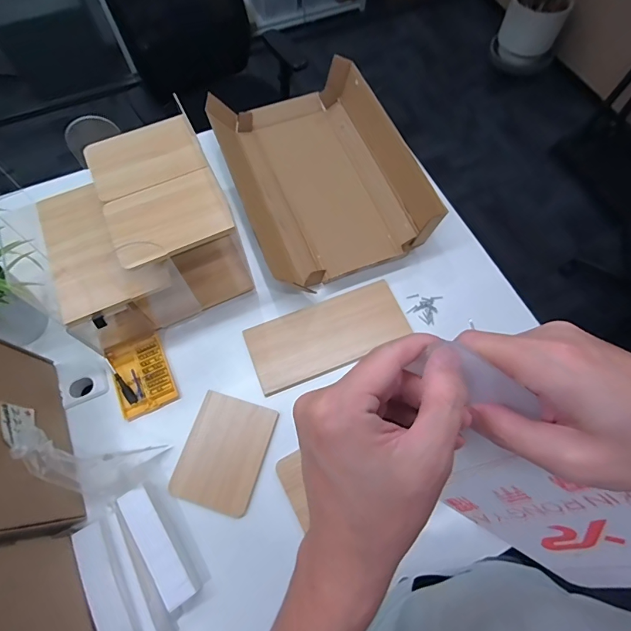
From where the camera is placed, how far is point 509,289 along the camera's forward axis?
2.898ft

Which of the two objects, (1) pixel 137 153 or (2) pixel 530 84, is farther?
(2) pixel 530 84

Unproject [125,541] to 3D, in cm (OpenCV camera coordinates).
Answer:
(-31.6, 37.6, 66.0)

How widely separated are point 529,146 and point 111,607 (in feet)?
7.090

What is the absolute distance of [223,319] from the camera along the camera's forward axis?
2.807ft

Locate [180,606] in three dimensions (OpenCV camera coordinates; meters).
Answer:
(-0.225, 0.487, 0.663)

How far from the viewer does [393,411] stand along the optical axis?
24.4 centimetres

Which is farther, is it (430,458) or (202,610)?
(202,610)

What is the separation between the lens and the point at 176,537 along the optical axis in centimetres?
69.7

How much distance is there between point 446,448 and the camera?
19.2cm

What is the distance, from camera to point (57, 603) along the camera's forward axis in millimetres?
587

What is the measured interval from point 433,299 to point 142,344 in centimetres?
63.9

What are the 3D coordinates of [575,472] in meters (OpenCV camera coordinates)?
(0.128, 0.077, 0.195)

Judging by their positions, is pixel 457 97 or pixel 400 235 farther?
pixel 457 97

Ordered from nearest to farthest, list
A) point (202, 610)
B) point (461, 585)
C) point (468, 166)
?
point (461, 585)
point (202, 610)
point (468, 166)

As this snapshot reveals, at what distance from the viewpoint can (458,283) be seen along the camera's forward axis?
902 millimetres

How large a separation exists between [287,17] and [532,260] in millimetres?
1888

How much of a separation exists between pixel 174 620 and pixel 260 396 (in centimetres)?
39.1

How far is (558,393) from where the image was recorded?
194mm

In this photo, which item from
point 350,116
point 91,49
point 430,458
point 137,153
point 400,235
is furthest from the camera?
point 91,49

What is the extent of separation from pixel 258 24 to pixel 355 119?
65.63 inches

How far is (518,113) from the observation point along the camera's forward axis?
188.7cm

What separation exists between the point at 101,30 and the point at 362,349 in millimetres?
2360
